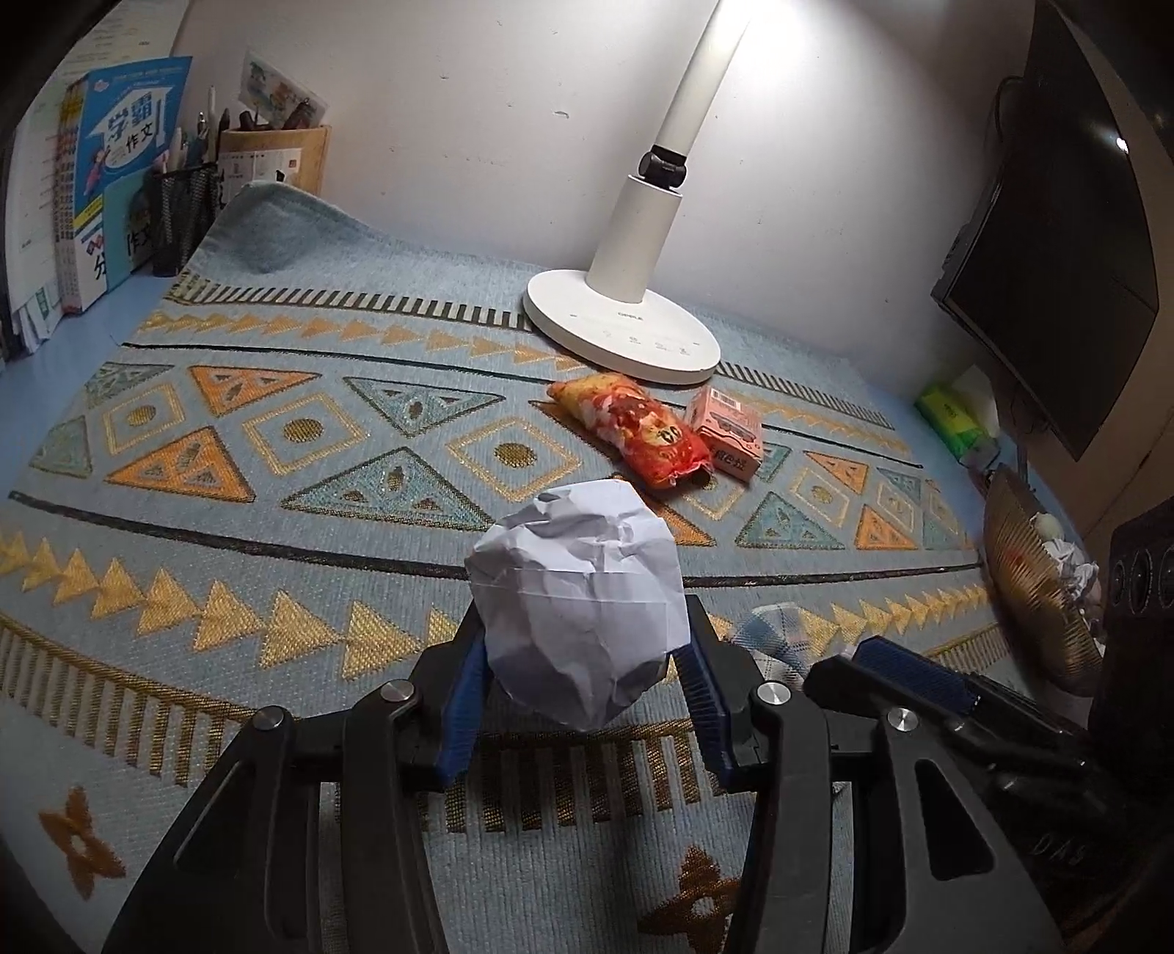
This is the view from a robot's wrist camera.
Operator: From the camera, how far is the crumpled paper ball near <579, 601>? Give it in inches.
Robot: From the viewpoint of this photo, the crumpled paper ball near <579, 601> is 3.5 in away.
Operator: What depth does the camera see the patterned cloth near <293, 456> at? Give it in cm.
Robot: The patterned cloth near <293, 456> is at a depth of 16.1 cm.
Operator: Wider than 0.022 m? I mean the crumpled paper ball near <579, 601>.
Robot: Yes.
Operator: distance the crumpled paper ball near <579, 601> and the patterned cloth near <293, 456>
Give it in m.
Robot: Measured in 3D, the distance from the crumpled paper ball near <579, 601> to the patterned cloth near <293, 456> is 0.145 m.
